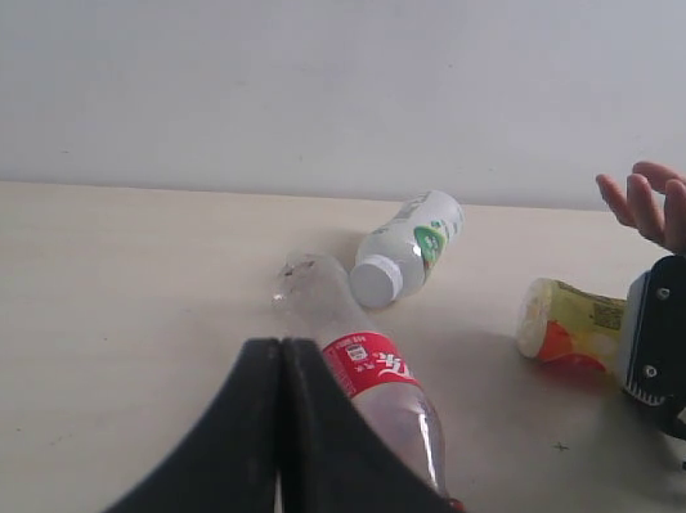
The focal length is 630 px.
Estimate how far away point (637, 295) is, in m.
0.395
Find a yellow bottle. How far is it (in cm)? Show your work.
Position in the image: (573, 322)
Edge pixels: (562, 364), (577, 288)
Apparent size = √((577 − 562)² + (364 − 288)²) = 77 px
Physical size ≈ 5.8 cm
Depth = focal length × physical size / apparent size = 630 × 5.8 / 77 = 47.5 cm
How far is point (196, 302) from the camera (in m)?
0.515
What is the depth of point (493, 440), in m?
0.420
